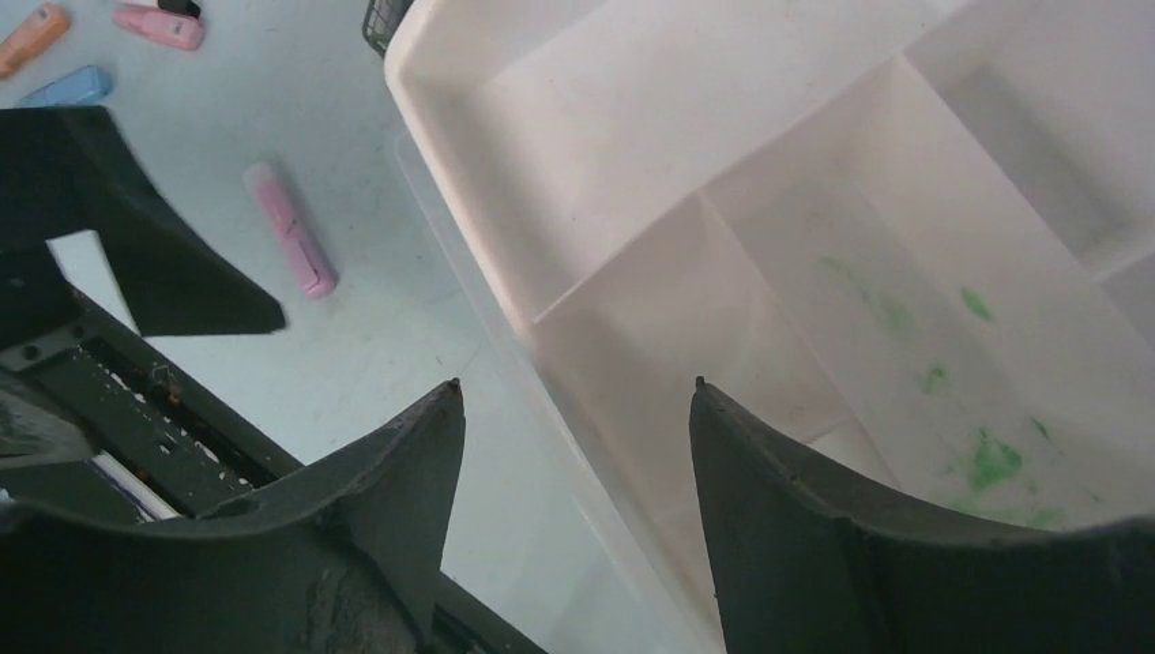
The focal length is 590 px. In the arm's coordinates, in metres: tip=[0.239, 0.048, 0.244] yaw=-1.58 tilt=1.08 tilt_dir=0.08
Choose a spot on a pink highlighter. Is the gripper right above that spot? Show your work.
Pink highlighter: pixel (315, 275)
Spot straight below the gripper: (591, 399)
Gap right in the image ≈ -0.225 m
Gap up in the image ≈ 0.100 m
Image right, in the arm's axes = (cos(yaw), sin(yaw)) = (cos(-1.58), sin(-1.58)) = (-0.009, -1.000)
Image up, in the arm's axes = (-sin(yaw), cos(yaw)) = (1.000, -0.009)
Move = gap right × image right + gap up × image up = -0.225 × (-0.009, -1.000) + 0.100 × (1.000, -0.009) = (0.102, 0.224) m
New position = tip + move = (0.239, 0.048) + (0.102, 0.224) = (0.341, 0.272) m
Distance to move = √(0.102² + 0.224²) = 0.246 m
Lined up (within 0.02 m)? 0.246 ≥ 0.02, so no
